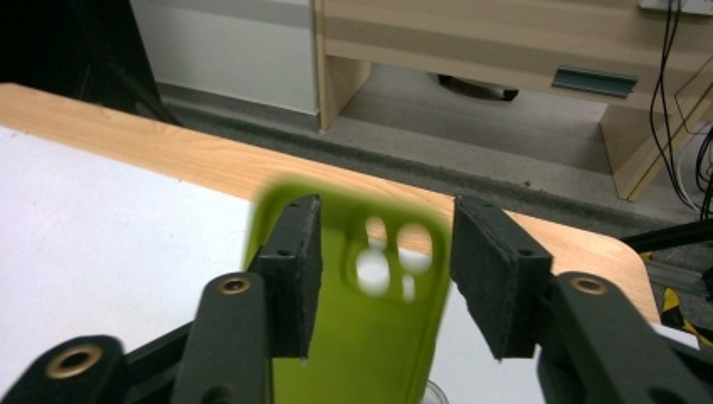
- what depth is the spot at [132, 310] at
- Approx. 0.23 m.
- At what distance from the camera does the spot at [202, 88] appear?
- Approx. 1.60 m.
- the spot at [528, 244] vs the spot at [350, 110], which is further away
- The spot at [350, 110].
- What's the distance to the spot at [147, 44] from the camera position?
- Approx. 1.55 m.
